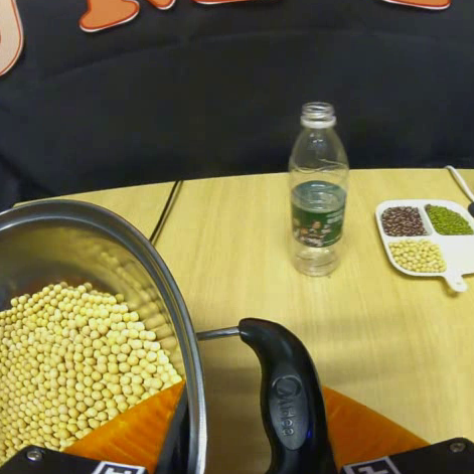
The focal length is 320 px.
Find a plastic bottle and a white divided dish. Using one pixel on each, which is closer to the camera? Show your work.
Plastic bottle: pixel (320, 164), depth ≈ 29.1 cm
White divided dish: pixel (467, 255), depth ≈ 36.6 cm
Depths: 29.1 < 36.6
Answer: plastic bottle
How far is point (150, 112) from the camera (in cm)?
56.2
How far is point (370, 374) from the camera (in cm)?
29.3
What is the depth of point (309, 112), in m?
0.271
